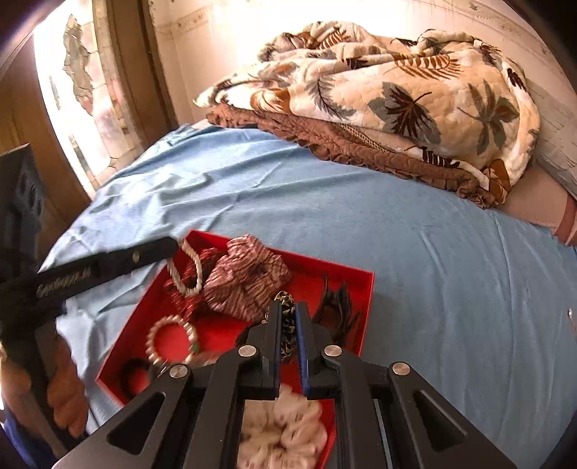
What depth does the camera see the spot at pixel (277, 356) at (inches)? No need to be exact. 3 inches
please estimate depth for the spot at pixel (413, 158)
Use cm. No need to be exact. 36 centimeters
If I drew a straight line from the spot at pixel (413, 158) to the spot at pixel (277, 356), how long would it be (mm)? 437 millimeters
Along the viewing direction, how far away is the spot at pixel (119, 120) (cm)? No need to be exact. 65 centimeters
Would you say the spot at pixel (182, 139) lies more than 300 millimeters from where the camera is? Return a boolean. true
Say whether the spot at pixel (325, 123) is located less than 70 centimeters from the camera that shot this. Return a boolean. true
